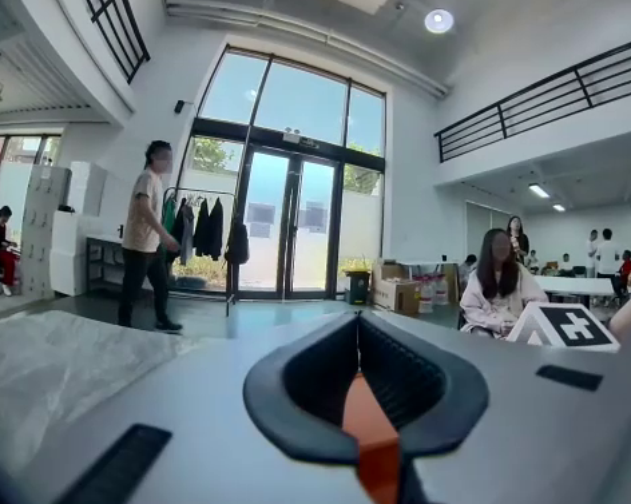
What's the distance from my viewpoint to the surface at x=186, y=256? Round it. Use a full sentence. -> The distance from the camera to the surface at x=186, y=256 comes out to 8 feet.
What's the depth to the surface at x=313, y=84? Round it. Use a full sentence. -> Seen from the camera, the surface at x=313, y=84 lies at a depth of 10 feet.
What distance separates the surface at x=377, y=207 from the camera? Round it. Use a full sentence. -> The surface at x=377, y=207 lies at roughly 12 feet from the camera.
